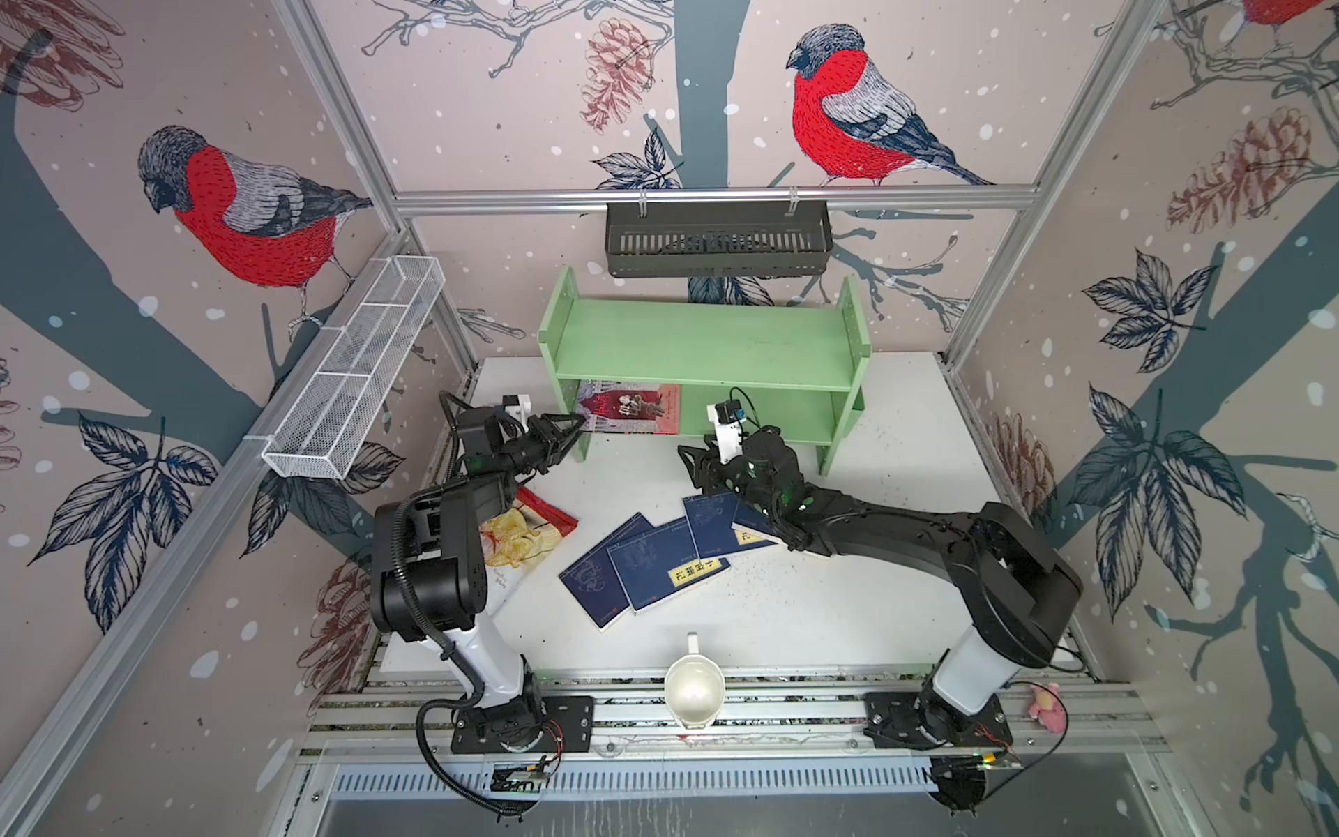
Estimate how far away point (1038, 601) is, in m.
0.47
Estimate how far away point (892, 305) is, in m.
1.16
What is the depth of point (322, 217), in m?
0.80
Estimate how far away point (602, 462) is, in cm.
104.7
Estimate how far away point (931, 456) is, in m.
1.06
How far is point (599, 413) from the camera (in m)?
0.96
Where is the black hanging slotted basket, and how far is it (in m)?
(644, 238), 0.953 m
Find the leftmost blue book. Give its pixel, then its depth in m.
(593, 580), 0.876 m
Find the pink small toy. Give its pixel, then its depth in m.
(1045, 706), 0.738 m
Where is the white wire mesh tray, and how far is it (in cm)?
(335, 403), 74.4 cm
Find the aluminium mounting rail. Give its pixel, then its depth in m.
(1047, 720), 0.729 m
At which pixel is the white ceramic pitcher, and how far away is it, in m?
(694, 684), 0.766 m
